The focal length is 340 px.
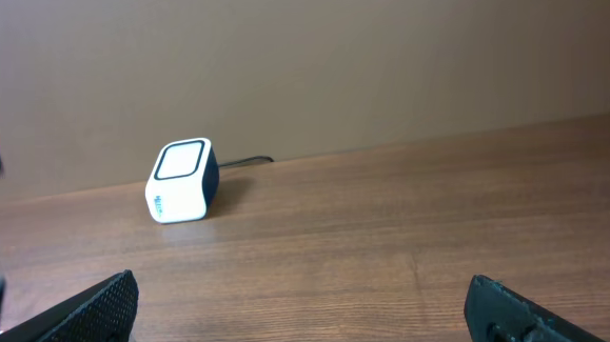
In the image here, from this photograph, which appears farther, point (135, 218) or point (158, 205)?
point (135, 218)

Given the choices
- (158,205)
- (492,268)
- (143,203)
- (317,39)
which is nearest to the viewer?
(492,268)

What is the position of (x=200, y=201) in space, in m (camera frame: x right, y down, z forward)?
(-0.149, 0.044, 0.489)

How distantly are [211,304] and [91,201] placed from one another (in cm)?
42.4

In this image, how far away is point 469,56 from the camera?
539 mm

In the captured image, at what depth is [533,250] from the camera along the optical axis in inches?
13.10

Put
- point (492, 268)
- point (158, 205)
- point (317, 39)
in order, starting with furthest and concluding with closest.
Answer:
point (317, 39) → point (158, 205) → point (492, 268)

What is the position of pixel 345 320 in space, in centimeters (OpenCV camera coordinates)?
(3.5, 13.2, 30.3)

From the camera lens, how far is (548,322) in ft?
0.22

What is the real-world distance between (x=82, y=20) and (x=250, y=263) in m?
0.48

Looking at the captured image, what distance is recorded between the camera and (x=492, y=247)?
34.7cm

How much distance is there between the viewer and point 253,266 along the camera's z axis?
389 millimetres

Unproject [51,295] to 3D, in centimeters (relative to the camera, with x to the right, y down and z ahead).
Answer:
(-30.8, 15.1, 41.0)

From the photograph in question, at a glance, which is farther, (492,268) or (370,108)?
(370,108)

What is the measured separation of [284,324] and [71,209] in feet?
1.69

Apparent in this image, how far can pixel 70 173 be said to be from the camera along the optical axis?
0.68 metres

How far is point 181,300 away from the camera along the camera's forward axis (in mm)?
362

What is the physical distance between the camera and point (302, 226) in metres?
0.44

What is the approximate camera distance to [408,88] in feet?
1.86

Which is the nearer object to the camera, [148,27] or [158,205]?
[158,205]

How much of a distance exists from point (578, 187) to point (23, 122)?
2.916 feet

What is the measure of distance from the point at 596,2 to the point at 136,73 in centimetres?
72.3
